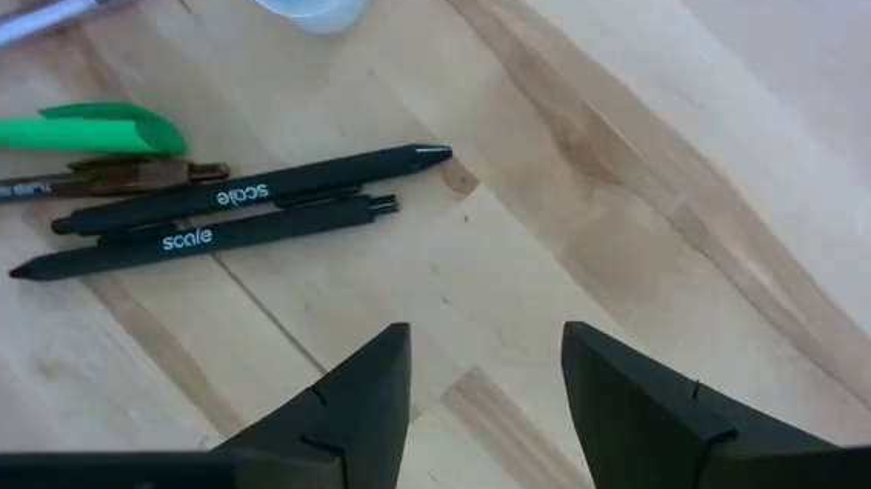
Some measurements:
[request] Does the gripper move away from the dark pen at (139, 249) when it travels right?
[reply] Yes
[request] The dark pen at (139, 249) doesn't move. Which direction in the frame, up or down, does the green pen at (116, 128) have to travel to reach it?
[reply] Down
[request] To line up with the pale purple pen at (19, 25), should the gripper slide right or left?
[reply] Left
[request] Which lateral direction increases the gripper's distance from the green pen at (116, 128)?
[reply] Right
[request] Which side of the jaws is the brown pen at (105, 176) on in the picture, left or right?
[reply] Left
